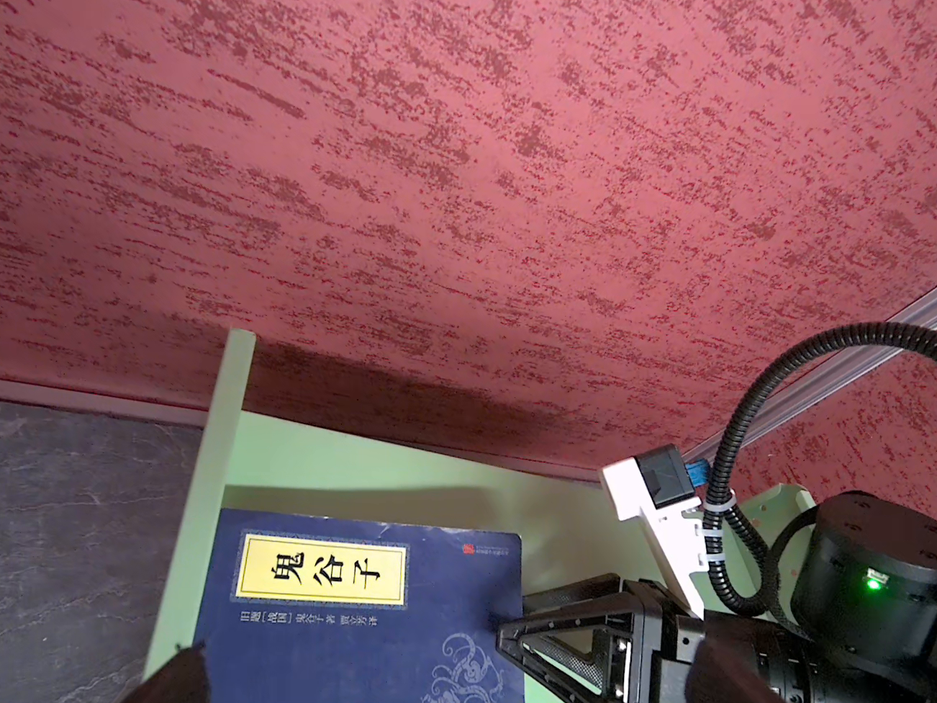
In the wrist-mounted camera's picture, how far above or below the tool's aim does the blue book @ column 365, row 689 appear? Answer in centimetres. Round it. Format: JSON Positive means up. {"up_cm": -16}
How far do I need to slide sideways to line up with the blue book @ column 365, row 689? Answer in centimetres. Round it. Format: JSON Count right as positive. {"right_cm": -4}
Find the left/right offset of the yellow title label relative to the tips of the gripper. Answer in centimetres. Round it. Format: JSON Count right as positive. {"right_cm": -9}
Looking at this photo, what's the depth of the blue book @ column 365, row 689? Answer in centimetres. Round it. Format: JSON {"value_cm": 26}
